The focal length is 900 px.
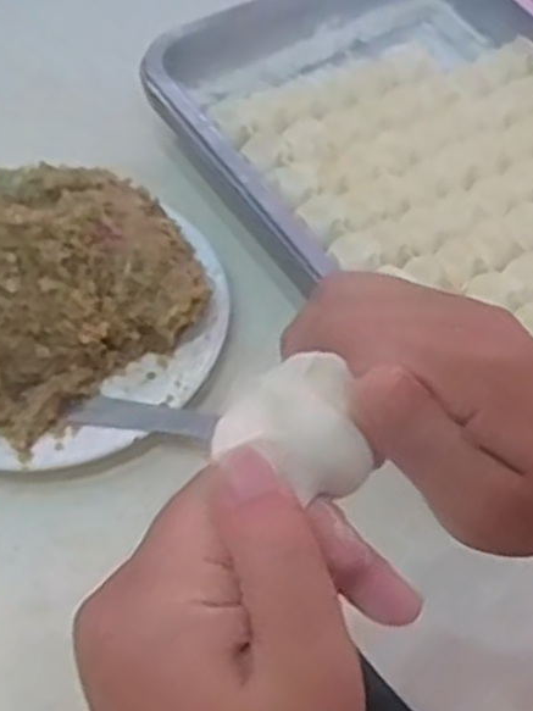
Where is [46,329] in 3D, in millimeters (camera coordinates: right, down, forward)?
(-130, -14, 574)

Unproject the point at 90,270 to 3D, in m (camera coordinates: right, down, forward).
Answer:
(-0.103, -0.050, 0.572)

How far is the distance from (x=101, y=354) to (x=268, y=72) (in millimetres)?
276

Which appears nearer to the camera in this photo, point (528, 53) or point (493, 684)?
point (493, 684)

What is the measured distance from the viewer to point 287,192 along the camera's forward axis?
62.6 centimetres

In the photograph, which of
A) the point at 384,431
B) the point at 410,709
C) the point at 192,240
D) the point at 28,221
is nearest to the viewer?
the point at 384,431

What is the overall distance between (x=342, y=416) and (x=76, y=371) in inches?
14.96

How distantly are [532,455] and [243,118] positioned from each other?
0.47 metres

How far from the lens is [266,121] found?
0.66 meters

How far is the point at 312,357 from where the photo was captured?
0.24m

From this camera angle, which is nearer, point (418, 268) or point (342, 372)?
point (342, 372)

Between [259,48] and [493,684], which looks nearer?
[493,684]

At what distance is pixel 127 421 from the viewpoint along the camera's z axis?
22.12 inches

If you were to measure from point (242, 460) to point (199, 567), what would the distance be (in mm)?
28

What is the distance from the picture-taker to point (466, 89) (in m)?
0.66

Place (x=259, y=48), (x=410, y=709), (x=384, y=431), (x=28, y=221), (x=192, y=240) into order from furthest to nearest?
(x=259, y=48)
(x=192, y=240)
(x=28, y=221)
(x=410, y=709)
(x=384, y=431)

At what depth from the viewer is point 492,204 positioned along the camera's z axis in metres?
0.61

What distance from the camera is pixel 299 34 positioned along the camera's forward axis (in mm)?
727

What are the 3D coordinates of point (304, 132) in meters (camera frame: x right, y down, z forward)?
(0.029, -0.156, 0.653)

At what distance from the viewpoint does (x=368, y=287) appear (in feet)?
0.85

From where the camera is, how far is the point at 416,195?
2.026 ft

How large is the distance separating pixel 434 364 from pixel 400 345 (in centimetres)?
1.0

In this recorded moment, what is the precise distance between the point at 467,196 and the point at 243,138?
0.16 m
